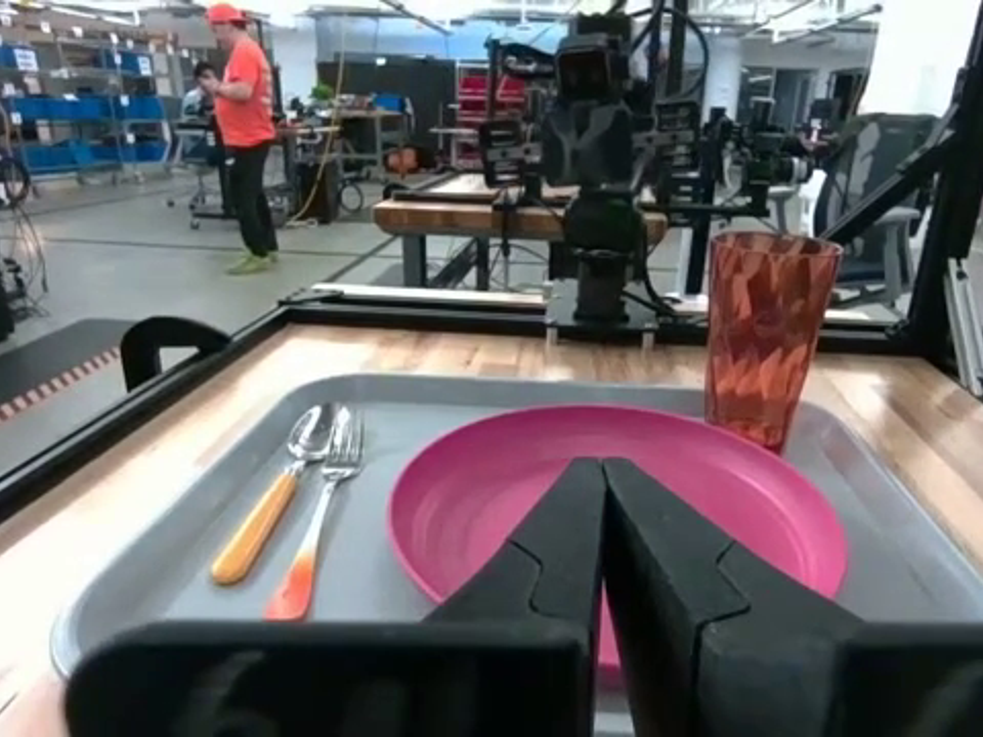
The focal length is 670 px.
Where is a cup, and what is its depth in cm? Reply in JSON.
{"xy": [775, 269], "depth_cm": 44.4}
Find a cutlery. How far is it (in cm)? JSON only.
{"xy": [310, 432], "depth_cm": 48.8}
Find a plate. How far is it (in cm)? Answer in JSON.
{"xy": [474, 482], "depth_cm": 43.0}
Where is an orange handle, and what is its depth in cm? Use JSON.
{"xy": [238, 555], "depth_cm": 36.6}
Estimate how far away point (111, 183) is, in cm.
534.5
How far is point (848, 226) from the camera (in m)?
0.686
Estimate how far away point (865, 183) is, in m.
2.588
